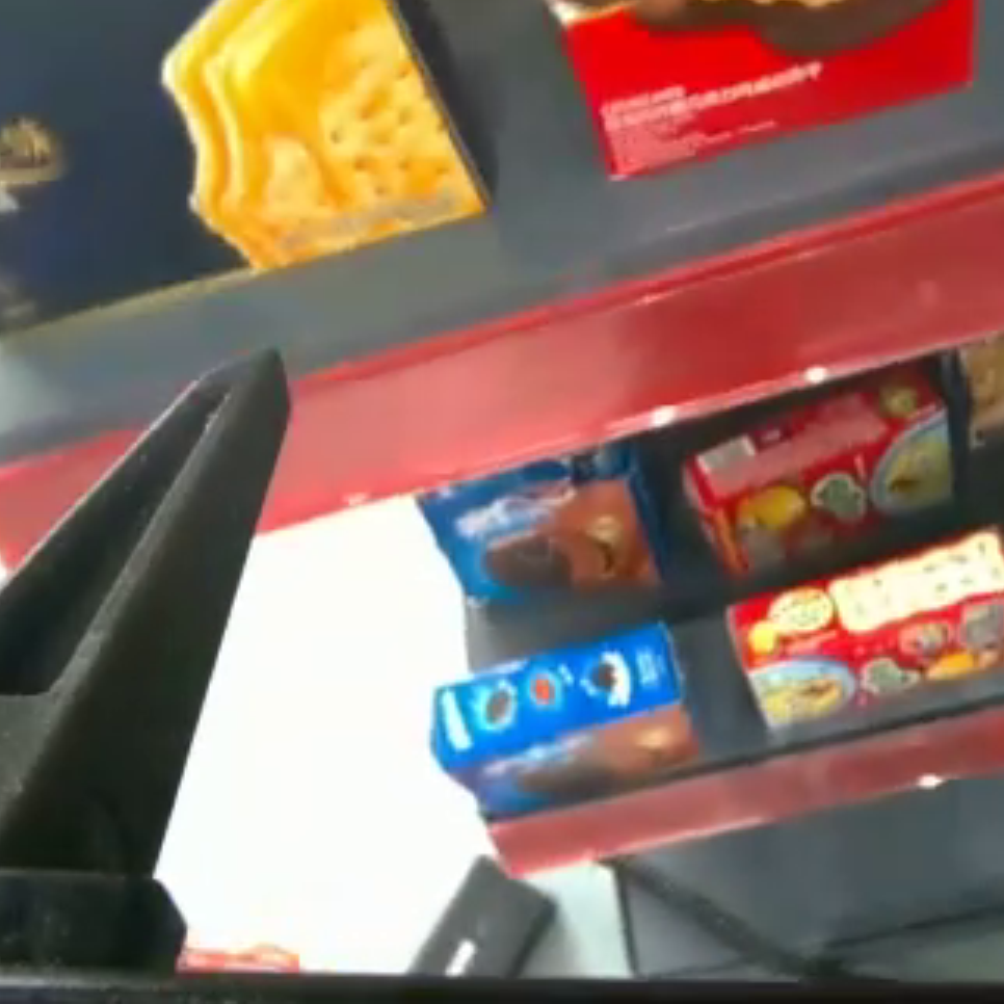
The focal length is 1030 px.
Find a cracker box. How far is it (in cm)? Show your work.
Location: (762, 1)
Endpoints: (565, 29), (971, 29)
Size in the image = 971 - 565 = 406 px
Real size: about 9.8 cm
Distance from the camera = focal length * real size / size in the image = 1030 * 9.8 / 406 = 24.9 cm
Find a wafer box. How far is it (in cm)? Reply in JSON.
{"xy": [110, 104], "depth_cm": 23.9}
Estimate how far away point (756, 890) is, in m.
0.930
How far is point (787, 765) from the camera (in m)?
0.572
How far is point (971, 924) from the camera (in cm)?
87.2
